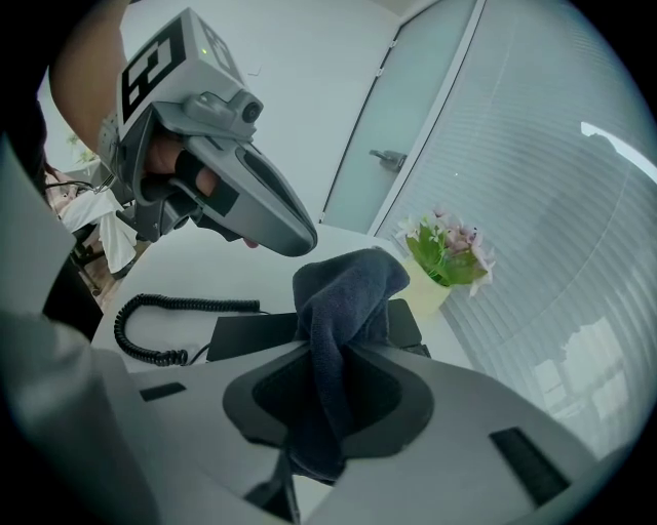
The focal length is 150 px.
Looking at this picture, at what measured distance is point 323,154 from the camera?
118.2 centimetres

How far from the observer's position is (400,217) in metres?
0.526

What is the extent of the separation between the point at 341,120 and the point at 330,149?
0.851 ft

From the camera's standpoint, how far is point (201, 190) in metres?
0.067

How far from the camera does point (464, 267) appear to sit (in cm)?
21.8

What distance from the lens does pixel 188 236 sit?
0.749ft

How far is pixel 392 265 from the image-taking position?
11.9cm

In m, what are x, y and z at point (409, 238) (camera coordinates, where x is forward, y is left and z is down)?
(0.283, -0.156, -0.046)

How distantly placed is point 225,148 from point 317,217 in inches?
62.04

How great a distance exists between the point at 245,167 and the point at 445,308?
46.1cm

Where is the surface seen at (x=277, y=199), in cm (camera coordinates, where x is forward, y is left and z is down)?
(9.5, 3.4, -4.1)

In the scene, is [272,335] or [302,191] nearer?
[272,335]

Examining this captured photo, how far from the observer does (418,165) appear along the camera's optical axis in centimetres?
44.4

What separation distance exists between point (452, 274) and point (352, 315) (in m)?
0.240

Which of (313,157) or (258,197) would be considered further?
(313,157)

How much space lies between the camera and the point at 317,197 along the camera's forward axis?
144.7 centimetres

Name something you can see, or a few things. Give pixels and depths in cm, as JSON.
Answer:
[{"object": "dark navy cloth", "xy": [344, 282], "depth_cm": 10.6}]

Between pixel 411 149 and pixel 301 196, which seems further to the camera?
pixel 301 196
